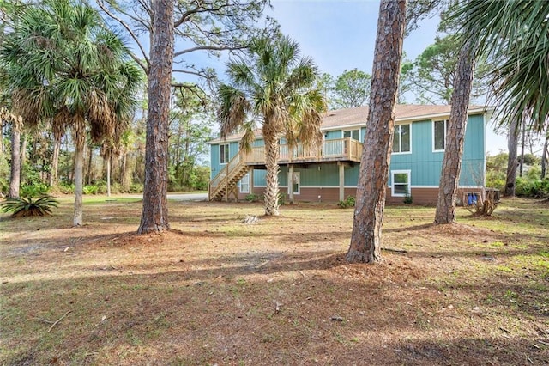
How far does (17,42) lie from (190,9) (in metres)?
6.13

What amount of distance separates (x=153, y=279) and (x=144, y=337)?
1468 millimetres

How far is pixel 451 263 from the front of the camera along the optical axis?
14.4ft

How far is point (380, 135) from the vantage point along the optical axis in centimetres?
383

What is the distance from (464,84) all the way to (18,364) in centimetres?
901

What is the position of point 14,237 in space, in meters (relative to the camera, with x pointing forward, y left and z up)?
(6.70, 6.35, -1.33)

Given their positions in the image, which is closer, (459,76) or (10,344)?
(10,344)

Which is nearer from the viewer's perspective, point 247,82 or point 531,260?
point 531,260

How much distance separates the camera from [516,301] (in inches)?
120

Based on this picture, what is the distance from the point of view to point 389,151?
386cm

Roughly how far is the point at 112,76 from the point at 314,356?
848 centimetres

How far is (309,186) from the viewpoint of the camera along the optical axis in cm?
1798

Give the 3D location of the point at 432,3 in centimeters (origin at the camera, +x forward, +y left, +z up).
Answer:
(824, -475, 539)

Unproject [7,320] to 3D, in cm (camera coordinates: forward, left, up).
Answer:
(281, 274, -140)

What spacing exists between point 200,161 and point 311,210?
27.0m

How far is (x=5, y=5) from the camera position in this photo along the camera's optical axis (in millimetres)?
10195

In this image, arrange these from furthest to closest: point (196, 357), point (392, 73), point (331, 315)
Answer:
1. point (392, 73)
2. point (331, 315)
3. point (196, 357)

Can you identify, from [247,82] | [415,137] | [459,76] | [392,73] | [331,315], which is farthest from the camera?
[415,137]

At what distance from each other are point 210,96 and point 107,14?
4736 millimetres

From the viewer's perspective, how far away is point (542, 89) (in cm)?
347

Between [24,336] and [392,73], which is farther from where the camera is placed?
[392,73]

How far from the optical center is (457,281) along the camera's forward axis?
362cm

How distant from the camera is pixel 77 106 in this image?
288 inches
